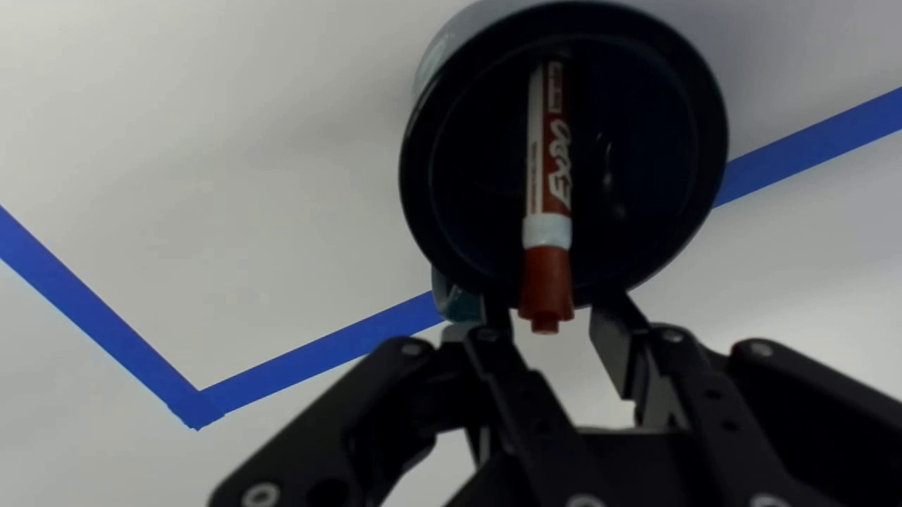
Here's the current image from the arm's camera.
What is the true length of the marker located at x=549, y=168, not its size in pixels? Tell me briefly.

A ruler laid along the marker located at x=549, y=168 would read about 10.2 centimetres.

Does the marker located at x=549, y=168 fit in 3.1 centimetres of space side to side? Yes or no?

Yes

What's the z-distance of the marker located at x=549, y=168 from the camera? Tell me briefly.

The z-distance from the camera to the marker located at x=549, y=168 is 18.4 centimetres.

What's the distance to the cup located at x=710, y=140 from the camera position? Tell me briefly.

The cup located at x=710, y=140 is at a depth of 16.2 centimetres.

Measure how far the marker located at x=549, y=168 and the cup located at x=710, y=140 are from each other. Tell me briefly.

The marker located at x=549, y=168 and the cup located at x=710, y=140 are 5.2 centimetres apart.

